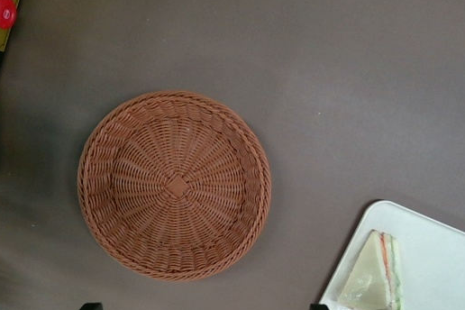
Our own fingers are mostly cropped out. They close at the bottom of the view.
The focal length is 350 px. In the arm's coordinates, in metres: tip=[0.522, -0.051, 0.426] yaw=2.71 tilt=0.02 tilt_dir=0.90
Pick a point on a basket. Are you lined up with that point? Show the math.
Basket: at (175, 173)
Where the gripper would land: (227, 182)
Error right in the picture ≈ -0.084 m
Error up in the picture ≈ 0.015 m
Picture right, in the arm's axes = (cos(yaw), sin(yaw)) = (cos(2.71), sin(2.71)) = (-0.908, 0.418)
Picture up, in the arm's axes = (-sin(yaw), cos(yaw)) = (-0.418, -0.908)
Move = error right * picture right + error up * picture up = -0.084 * (-0.908, 0.418) + 0.015 * (-0.418, -0.908) = (0.070, -0.049) m
New position = tip + move = (0.522, -0.051) + (0.070, -0.049) = (0.592, -0.100) m
Distance to move = sqrt(0.070^2 + (-0.049)^2) = 0.085 m
Lined up (within 0.02 m)? 0.085 >= 0.02, so no
